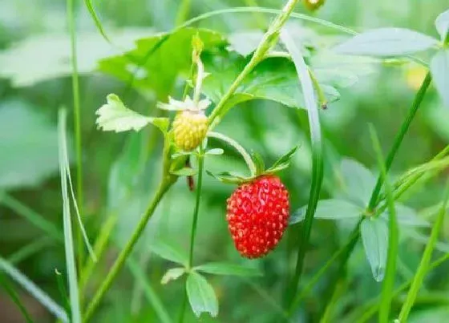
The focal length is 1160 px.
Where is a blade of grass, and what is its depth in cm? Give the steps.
Location: (314, 155)
Edge pixels: (285, 30), (290, 304)
Size in the image = sqrt((290 - 285)^2 + (304 - 30)^2) = 274 px
Physical size ≈ 5.1 cm
Distance = focal length * physical size / size in the image = 1160 * 5.1 / 274 = 21.6 cm
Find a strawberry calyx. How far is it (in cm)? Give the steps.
Location: (258, 169)
Edge pixels: (216, 179), (297, 149)
Size in the image = sqrt((297 - 216)^2 + (179 - 149)^2) = 86 px
Physical size ≈ 1.6 cm
Distance = focal length * physical size / size in the image = 1160 * 1.6 / 86 = 21.6 cm
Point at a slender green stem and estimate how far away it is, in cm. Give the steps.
Location: (390, 157)
Edge pixels: (291, 311), (429, 75)
Size in the image = sqrt((429 - 291)^2 + (311 - 75)^2) = 273 px
Physical size ≈ 5.2 cm
Distance = focal length * physical size / size in the image = 1160 * 5.2 / 273 = 22.1 cm
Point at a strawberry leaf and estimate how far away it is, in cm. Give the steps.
Location: (124, 117)
Edge pixels: (95, 112), (167, 126)
Size in the image = sqrt((167 - 95)^2 + (126 - 112)^2) = 73 px
Physical size ≈ 1.4 cm
Distance = focal length * physical size / size in the image = 1160 * 1.4 / 73 = 22.2 cm
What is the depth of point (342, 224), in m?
0.31
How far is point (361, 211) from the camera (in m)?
0.23
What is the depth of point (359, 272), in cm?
29.6
